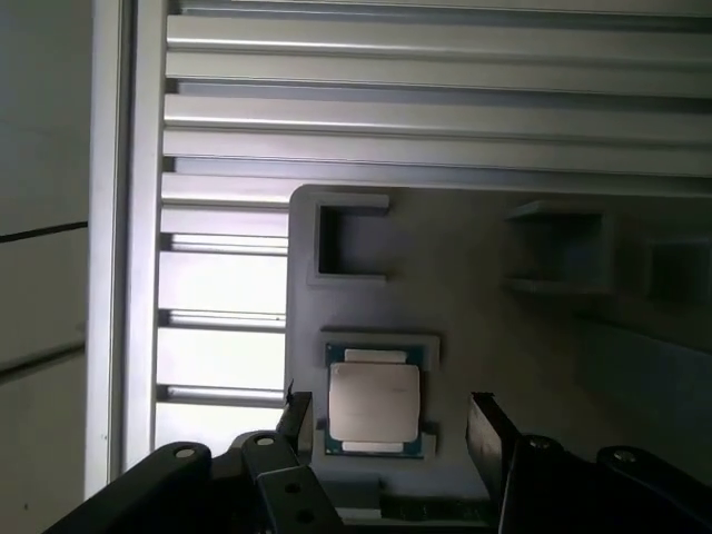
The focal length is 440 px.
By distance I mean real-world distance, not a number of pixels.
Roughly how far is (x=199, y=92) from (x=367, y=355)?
15.8cm

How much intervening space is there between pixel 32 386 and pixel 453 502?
4.032 ft

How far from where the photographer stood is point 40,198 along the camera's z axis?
1075mm

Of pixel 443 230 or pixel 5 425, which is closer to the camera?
pixel 443 230

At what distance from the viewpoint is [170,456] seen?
0.320 feet

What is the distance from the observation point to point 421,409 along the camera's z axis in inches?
8.39

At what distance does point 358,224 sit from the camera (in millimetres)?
216

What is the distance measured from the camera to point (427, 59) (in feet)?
0.72

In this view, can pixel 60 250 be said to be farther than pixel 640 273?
Yes

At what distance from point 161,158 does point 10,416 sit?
1228 mm

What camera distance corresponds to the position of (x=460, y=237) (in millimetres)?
215

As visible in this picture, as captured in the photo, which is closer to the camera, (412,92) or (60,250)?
(412,92)

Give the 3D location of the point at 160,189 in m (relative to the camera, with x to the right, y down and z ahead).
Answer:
(-0.101, -0.043, 0.226)

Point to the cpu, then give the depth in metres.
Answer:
[375, 406], 0.204 metres

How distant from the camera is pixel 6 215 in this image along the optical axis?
1.08m

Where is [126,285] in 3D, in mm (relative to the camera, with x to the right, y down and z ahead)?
(-122, 7, 230)

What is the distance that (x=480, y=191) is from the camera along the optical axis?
215mm

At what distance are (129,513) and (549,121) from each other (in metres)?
0.23
